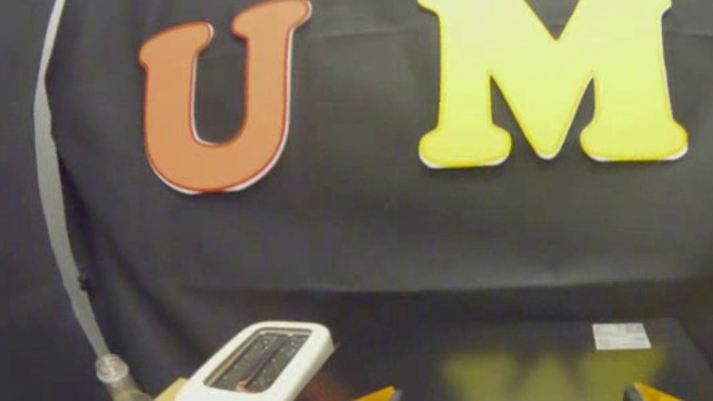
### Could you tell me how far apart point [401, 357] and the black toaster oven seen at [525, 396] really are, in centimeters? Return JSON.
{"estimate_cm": 12.4}

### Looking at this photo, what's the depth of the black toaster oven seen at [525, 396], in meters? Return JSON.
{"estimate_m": 0.260}

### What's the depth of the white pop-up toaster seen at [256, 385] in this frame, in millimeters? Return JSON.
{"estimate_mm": 397}

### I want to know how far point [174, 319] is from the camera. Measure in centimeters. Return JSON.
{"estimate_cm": 67.7}

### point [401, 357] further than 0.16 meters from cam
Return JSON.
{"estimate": true}

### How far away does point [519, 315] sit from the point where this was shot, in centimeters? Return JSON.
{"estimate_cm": 51.0}

